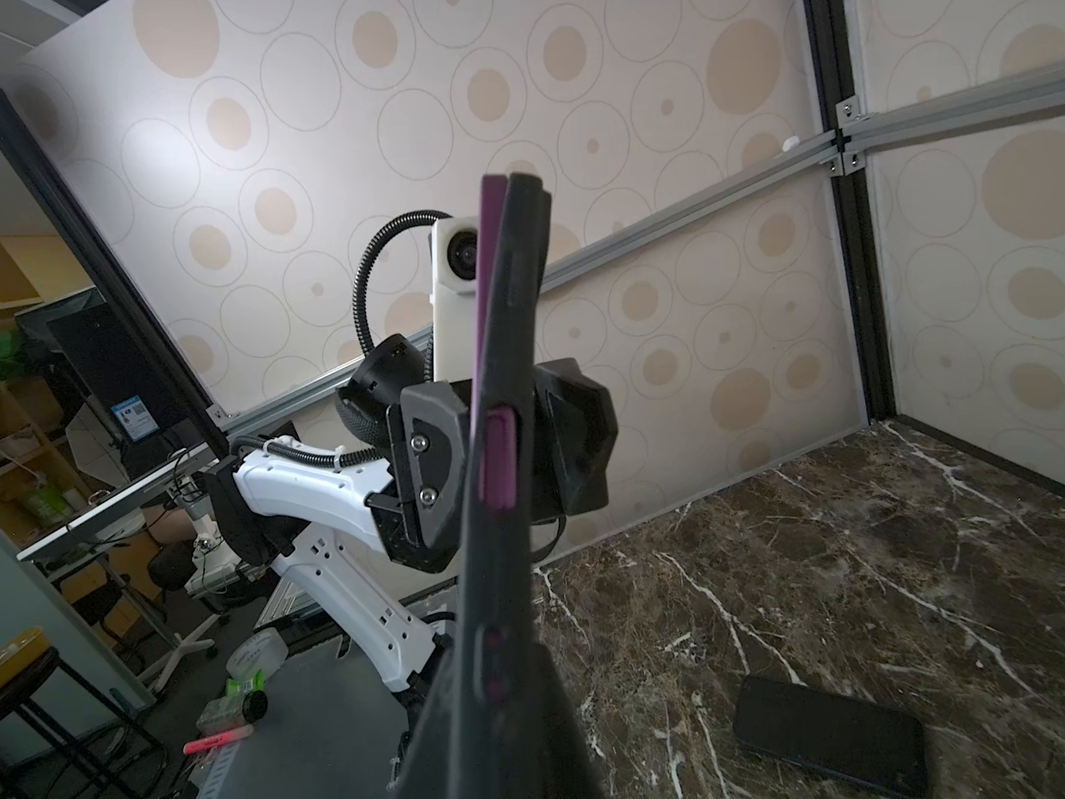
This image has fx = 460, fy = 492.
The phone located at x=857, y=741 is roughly 7.3 centimetres across.
